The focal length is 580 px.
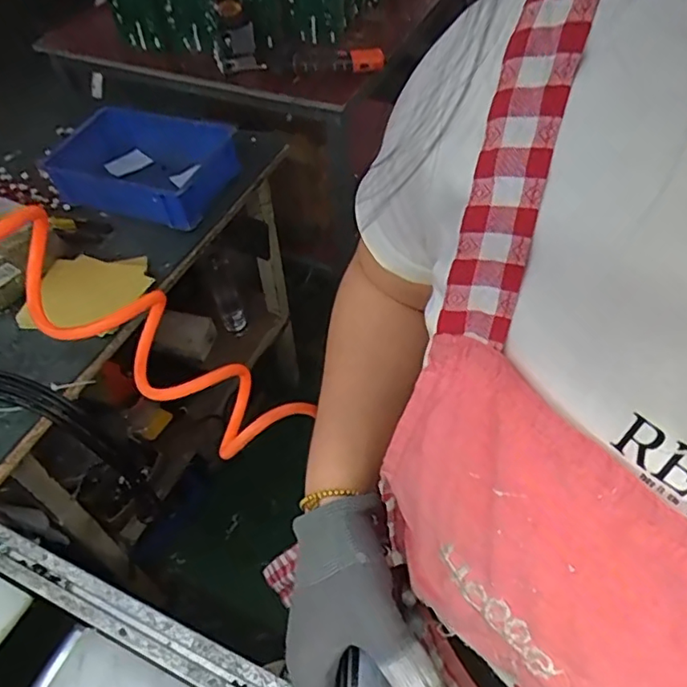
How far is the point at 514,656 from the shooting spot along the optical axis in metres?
0.24

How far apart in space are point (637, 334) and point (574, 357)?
24 mm

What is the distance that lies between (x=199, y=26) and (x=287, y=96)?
330mm

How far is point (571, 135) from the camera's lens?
203mm

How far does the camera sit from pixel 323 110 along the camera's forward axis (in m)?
1.10

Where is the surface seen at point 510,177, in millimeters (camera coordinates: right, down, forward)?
(62, -62, 216)

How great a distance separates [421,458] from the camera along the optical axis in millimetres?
270

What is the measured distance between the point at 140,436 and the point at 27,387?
1.258 ft

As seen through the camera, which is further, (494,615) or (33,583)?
(33,583)

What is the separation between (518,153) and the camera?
0.697 feet

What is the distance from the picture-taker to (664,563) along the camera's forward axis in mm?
199

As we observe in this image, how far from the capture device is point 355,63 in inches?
44.51

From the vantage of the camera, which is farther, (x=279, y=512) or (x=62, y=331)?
(x=279, y=512)

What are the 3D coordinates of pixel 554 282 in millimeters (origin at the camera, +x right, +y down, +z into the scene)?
(78, -23, 214)

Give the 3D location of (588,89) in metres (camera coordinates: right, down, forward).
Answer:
(0.084, -0.087, 0.198)

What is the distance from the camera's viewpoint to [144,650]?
0.58 m

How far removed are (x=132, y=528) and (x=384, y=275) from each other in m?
0.88

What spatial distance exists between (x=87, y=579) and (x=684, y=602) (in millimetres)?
600

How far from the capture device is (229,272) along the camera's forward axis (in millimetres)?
1283

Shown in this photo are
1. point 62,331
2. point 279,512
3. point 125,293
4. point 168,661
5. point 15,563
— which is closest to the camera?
point 62,331

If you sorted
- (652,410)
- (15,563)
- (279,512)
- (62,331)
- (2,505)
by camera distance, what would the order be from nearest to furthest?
1. (652,410)
2. (62,331)
3. (15,563)
4. (2,505)
5. (279,512)

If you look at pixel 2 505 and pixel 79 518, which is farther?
pixel 79 518

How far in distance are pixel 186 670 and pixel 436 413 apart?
466mm
